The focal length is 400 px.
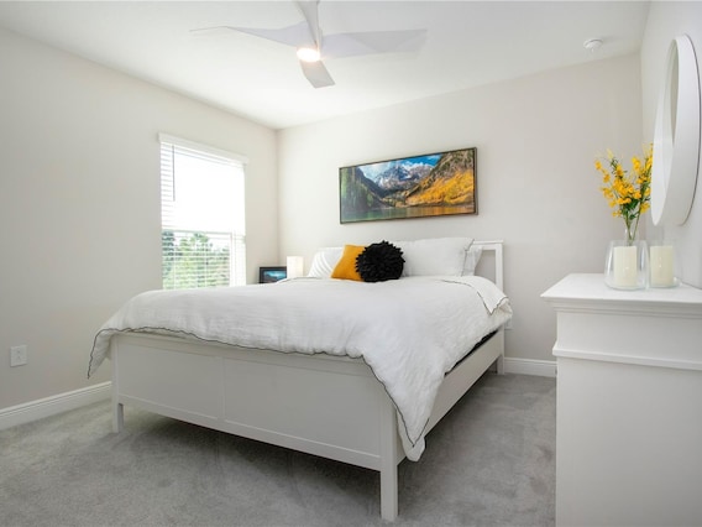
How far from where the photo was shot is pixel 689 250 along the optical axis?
4.82 ft

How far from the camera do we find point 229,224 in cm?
393

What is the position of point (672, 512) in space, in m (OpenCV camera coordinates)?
(0.83, 0.64, 1.00)

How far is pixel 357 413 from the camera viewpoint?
59.7 inches

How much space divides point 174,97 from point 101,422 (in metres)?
2.54

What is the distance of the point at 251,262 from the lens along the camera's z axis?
4.11m

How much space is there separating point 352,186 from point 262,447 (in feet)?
8.52

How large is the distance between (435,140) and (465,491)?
281cm

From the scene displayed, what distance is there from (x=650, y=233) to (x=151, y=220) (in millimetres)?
3576

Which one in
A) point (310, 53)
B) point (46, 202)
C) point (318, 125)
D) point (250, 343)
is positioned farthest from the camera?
point (318, 125)

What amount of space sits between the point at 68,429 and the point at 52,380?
1.59 feet

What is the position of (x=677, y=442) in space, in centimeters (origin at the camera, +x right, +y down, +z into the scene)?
(84, 46, 99)

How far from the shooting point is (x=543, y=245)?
3.07 metres

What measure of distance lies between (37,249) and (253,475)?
2.03 meters

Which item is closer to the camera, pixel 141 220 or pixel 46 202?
pixel 46 202

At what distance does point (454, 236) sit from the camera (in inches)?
135

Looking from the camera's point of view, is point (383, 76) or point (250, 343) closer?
point (250, 343)

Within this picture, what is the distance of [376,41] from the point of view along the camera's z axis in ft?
7.14

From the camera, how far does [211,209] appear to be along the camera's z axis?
3.75 meters

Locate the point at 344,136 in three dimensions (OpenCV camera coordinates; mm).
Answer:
(-64, -1275, 4029)

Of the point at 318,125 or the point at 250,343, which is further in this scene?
the point at 318,125

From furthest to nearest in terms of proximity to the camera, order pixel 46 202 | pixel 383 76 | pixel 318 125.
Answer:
pixel 318 125
pixel 383 76
pixel 46 202

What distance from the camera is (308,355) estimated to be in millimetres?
1620
